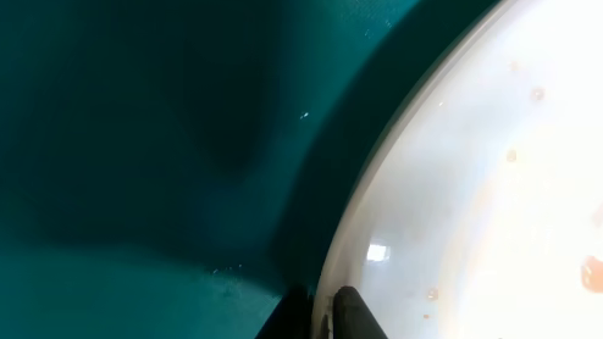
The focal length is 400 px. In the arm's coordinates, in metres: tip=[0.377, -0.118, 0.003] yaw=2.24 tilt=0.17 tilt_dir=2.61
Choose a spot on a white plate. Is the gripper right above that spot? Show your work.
White plate: pixel (520, 250)
Going straight down, the gripper lands at: (319, 304)
Offset right in the picture ≈ 0.053 m
Offset up in the picture ≈ 0.009 m
Picture right, in the arm's axes = (cos(yaw), sin(yaw)) = (cos(2.24), sin(2.24)) = (-0.620, 0.784)
Picture up, in the arm's axes = (-sin(yaw), cos(yaw)) = (-0.784, -0.620)
Move = offset right · picture right + offset up · picture up = 0.053 · (-0.620, 0.784) + 0.009 · (-0.784, -0.620) = (-0.040, 0.036) m
Goal = tip + move = (0.377, -0.118) + (-0.040, 0.036) = (0.337, -0.082) m
Length of the move = √((-0.040)² + 0.036²) = 0.054 m
Lined up (within 0.02 m)? 0.054 ≥ 0.02, so no
